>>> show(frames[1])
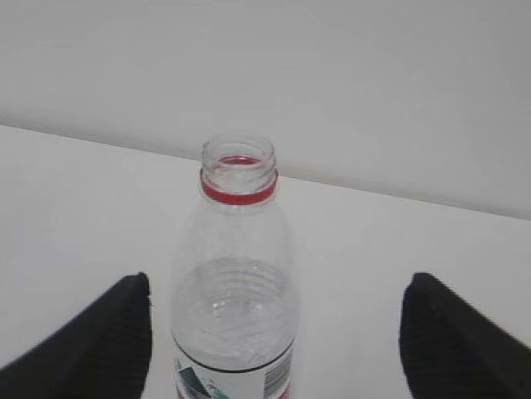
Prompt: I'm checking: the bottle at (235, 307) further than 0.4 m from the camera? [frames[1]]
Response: no

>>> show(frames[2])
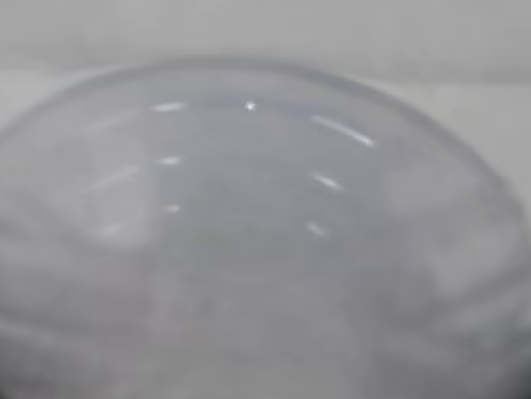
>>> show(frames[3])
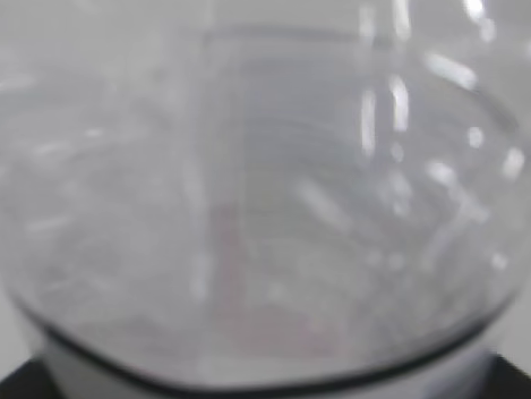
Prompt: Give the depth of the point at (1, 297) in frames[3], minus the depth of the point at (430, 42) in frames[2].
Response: 0.066 m

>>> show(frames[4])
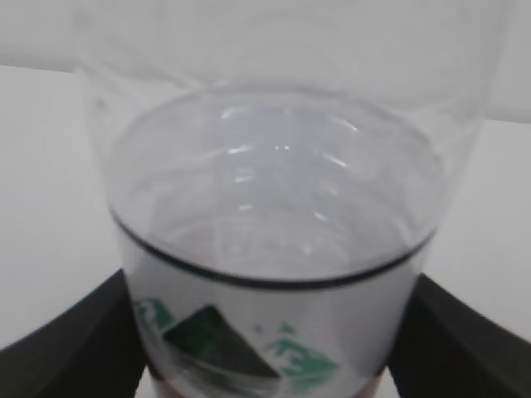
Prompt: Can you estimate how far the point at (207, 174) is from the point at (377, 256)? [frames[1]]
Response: approximately 0.312 m

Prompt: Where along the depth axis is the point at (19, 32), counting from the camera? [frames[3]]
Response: approximately 0.365 m

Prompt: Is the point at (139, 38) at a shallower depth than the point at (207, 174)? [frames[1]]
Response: no

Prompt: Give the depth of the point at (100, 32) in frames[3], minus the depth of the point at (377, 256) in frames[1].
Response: -0.110 m

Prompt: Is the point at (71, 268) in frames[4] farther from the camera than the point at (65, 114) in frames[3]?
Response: no

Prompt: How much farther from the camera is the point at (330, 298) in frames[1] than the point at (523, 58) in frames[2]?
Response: 0.064 m

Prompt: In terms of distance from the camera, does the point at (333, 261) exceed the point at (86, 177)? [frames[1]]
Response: no

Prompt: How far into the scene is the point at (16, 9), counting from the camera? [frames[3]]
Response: approximately 0.366 m

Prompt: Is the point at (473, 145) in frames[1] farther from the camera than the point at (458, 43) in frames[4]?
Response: yes

